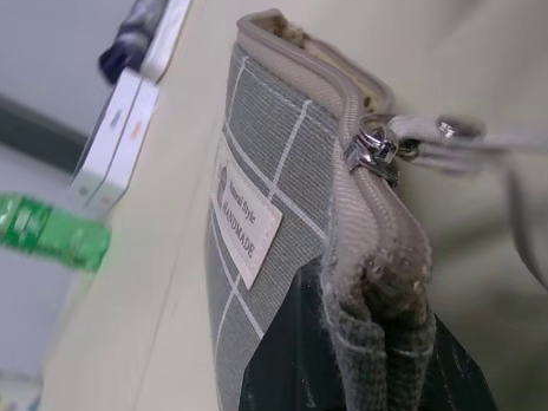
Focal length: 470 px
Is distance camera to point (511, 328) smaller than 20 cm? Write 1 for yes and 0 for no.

1

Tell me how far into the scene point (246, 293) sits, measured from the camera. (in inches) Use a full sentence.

Along the camera's viewing axis, point (246, 293) is 5.1 in out.

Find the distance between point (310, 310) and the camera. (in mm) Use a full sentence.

The depth of point (310, 310) is 71 mm.

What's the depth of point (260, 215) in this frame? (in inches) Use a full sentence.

Point (260, 215) has a depth from the camera of 5.0 in.

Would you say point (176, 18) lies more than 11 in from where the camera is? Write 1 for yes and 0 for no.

1

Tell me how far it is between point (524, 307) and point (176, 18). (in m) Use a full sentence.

Between point (524, 307) and point (176, 18), the distance is 0.673 m.

